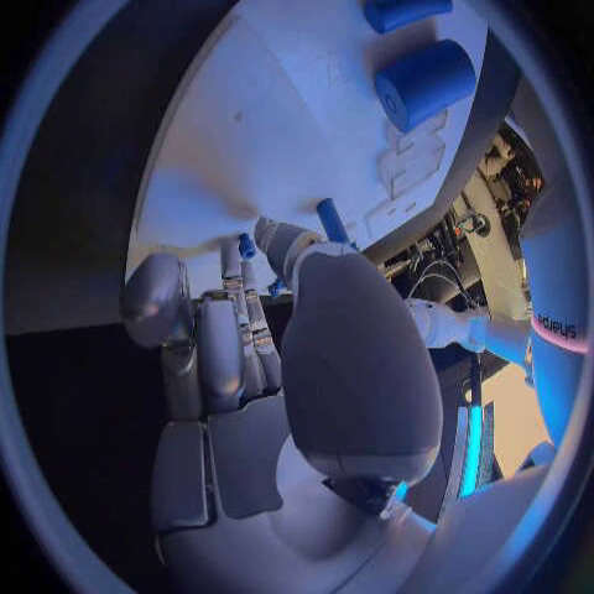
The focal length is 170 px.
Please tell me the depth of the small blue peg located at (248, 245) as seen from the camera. 12.5 cm
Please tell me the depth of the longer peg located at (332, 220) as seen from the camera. 12.8 cm
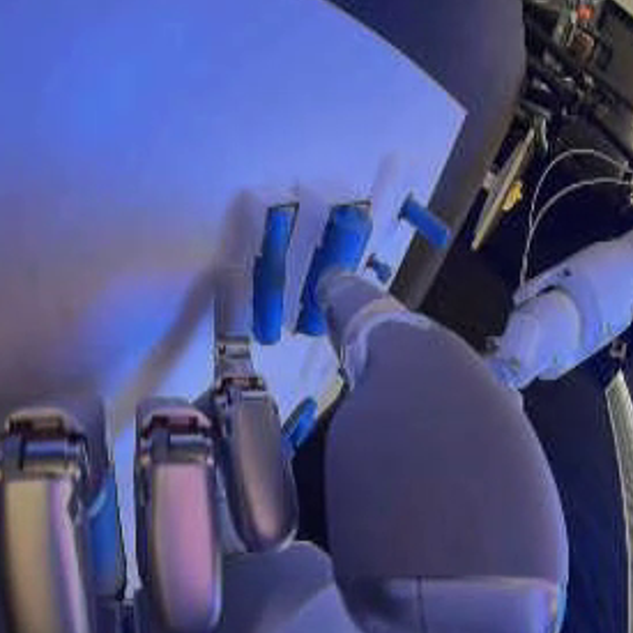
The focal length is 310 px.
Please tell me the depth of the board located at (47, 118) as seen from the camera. 5.0 cm
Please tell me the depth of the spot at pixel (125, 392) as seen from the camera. 11.3 cm
